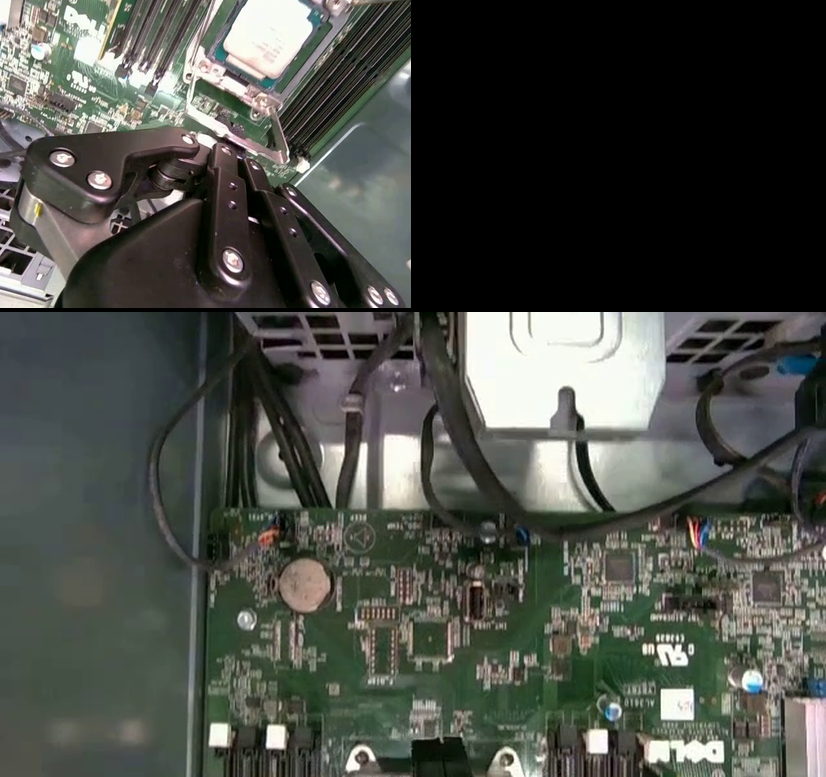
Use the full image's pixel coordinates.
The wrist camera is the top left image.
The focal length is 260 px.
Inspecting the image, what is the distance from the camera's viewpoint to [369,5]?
0.153m

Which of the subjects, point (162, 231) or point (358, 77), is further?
point (358, 77)

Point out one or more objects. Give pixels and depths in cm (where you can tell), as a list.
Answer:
- thin locking lever (278, 131)
- cpu cover (213, 80): 17.3 cm

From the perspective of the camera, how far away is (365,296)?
76 mm

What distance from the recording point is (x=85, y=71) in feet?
0.575

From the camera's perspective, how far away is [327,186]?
19.0 centimetres

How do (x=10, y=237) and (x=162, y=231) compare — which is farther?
(x=10, y=237)

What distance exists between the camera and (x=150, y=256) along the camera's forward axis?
62 mm

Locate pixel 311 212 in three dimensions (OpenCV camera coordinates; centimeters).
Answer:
(4.4, 2.4, 11.0)

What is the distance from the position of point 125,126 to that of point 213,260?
159mm

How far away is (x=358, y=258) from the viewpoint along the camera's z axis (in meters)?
0.092

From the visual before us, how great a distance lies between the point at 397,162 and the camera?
0.150 m

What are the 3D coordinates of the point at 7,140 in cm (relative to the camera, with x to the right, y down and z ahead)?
(-15.4, -1.0, 19.8)

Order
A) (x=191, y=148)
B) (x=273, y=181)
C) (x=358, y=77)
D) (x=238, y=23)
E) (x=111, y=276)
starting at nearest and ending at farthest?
(x=111, y=276) < (x=191, y=148) < (x=238, y=23) < (x=358, y=77) < (x=273, y=181)

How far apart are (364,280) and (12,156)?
225mm

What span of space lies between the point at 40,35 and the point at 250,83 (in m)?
0.136

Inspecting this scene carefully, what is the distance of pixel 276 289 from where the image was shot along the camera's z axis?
0.070 metres
